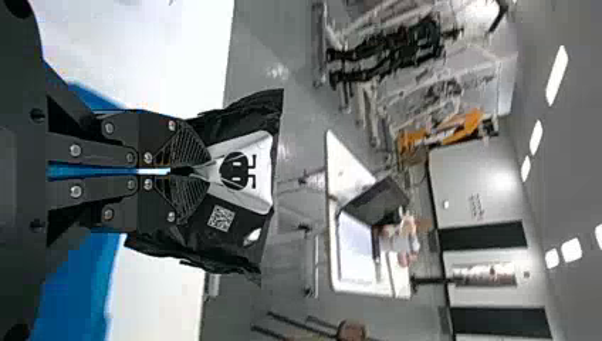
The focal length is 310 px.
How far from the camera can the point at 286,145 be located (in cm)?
235.7

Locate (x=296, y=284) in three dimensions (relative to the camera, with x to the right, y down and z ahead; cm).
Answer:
(-6.7, 79.1, 210.2)

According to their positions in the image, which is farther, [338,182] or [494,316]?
[494,316]

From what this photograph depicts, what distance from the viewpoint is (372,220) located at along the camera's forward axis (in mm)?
1351

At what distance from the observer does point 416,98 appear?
5029 mm

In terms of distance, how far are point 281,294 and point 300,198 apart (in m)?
0.75

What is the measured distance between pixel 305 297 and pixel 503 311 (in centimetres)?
802.6

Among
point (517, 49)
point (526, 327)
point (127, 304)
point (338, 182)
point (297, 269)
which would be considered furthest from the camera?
point (526, 327)

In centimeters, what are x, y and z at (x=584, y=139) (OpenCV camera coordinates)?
(389.7, -40.8, 428.3)

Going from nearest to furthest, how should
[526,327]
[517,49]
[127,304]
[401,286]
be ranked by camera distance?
[127,304] → [401,286] → [517,49] → [526,327]

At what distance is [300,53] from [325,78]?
0.38 metres

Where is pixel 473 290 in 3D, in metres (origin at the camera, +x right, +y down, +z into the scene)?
(4.519, 3.277, 8.250)

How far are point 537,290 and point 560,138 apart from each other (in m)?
4.53

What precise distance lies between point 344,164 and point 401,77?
164.80 inches

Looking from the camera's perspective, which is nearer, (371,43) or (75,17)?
(75,17)

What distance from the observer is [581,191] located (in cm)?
476.1

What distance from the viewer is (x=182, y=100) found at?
1.639 ft

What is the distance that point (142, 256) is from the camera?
15.48 inches

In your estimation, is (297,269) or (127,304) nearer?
(127,304)

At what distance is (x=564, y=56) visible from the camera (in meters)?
4.30

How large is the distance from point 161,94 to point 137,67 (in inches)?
1.88

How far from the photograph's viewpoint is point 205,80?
1.814 feet

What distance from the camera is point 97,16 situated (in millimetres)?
395
